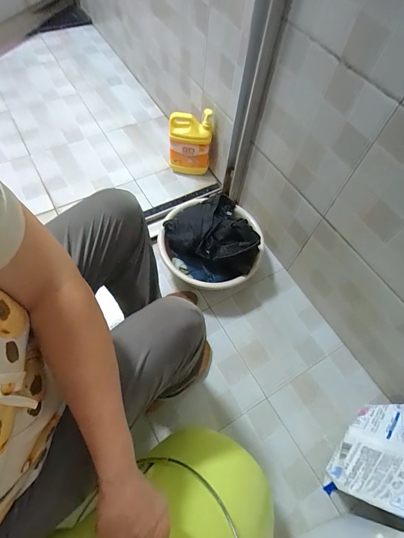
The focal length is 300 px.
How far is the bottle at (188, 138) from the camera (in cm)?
107.3
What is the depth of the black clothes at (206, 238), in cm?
89.6
